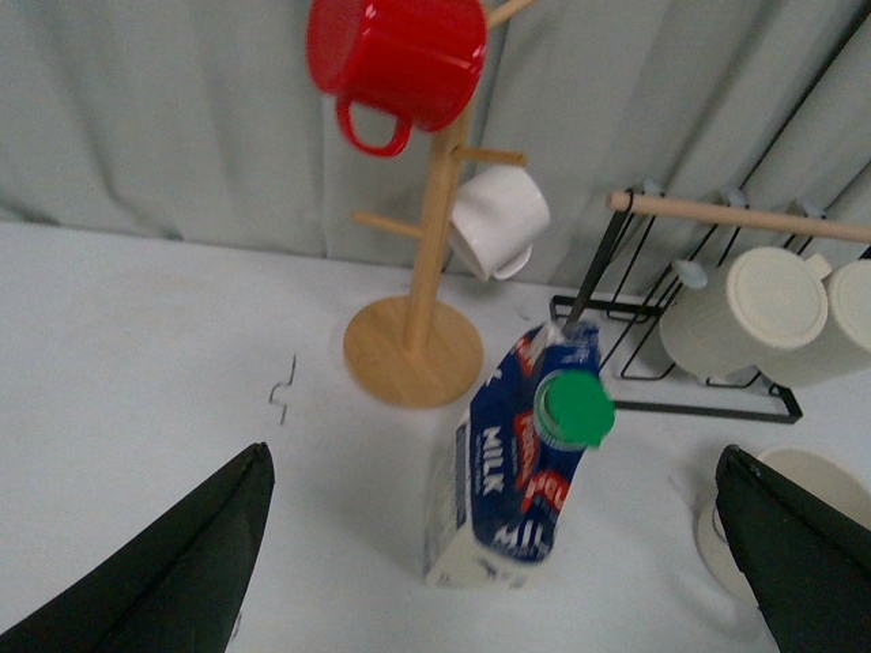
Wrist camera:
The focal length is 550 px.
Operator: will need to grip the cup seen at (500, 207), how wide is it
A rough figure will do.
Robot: 8 centimetres
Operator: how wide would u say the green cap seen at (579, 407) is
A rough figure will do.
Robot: 3 centimetres
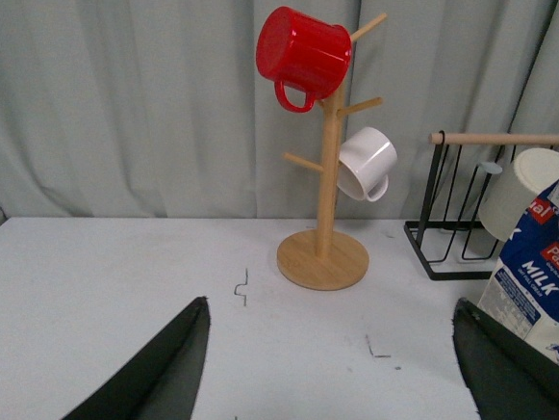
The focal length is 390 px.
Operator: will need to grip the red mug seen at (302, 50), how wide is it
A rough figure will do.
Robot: 9 centimetres
